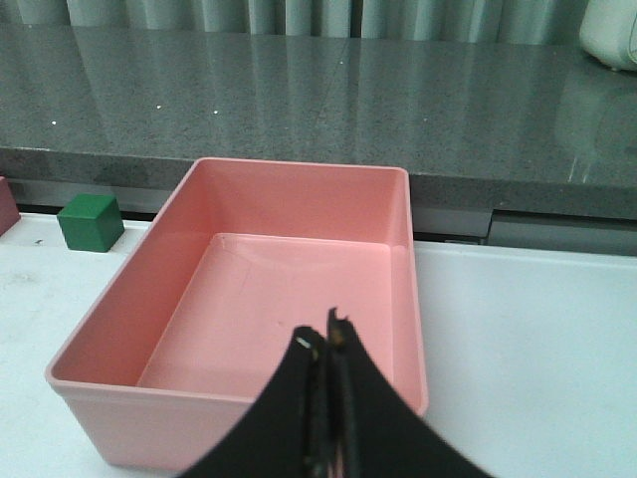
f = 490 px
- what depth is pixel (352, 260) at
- Approx. 22.2in
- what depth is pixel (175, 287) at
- Approx. 19.6in
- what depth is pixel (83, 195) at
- Approx. 23.3in
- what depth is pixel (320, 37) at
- Approx. 41.6in
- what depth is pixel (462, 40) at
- Approx. 42.0in
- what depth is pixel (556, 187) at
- Approx. 21.4in
